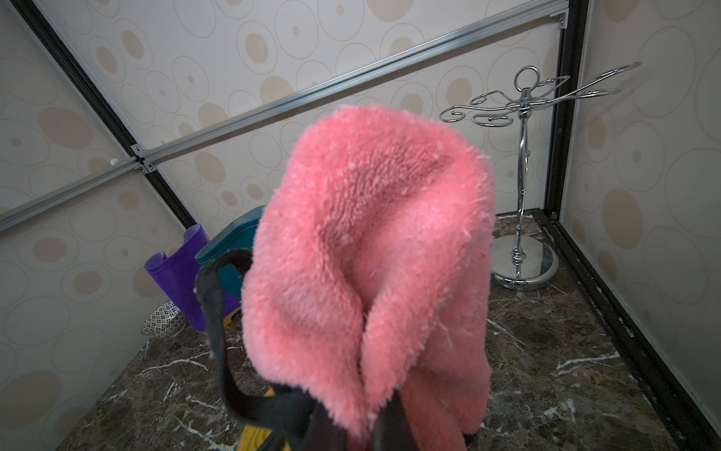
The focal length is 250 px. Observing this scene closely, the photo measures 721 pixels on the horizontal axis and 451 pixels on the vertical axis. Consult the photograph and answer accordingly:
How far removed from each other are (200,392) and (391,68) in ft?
2.607

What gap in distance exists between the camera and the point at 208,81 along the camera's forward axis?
680mm

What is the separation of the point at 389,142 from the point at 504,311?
530 millimetres

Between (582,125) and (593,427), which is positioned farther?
(582,125)

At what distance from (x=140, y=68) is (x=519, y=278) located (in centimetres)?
107.3

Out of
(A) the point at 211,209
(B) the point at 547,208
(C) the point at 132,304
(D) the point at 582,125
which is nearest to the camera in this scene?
(D) the point at 582,125

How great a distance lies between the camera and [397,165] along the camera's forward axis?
2.89 inches

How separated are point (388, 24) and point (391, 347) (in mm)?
645

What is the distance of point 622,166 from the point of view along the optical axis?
43.6 centimetres

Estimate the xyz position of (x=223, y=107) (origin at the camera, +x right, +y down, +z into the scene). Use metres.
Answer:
(-0.385, -0.307, 0.714)

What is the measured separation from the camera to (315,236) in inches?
2.82

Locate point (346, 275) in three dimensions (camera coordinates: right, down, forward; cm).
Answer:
(-0.4, 1.5, 7.9)

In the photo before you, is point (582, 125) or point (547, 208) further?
point (547, 208)

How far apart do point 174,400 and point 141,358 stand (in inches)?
9.33

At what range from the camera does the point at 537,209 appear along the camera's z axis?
700mm

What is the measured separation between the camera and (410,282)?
0.072m

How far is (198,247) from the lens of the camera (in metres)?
0.578

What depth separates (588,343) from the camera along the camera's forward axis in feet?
1.322

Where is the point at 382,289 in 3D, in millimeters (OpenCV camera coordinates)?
(7, 18, 75)

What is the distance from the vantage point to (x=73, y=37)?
0.680m

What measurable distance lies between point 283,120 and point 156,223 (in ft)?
1.952

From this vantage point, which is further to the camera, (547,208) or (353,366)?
(547,208)

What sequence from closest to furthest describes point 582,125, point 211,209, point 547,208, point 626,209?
point 626,209, point 582,125, point 547,208, point 211,209
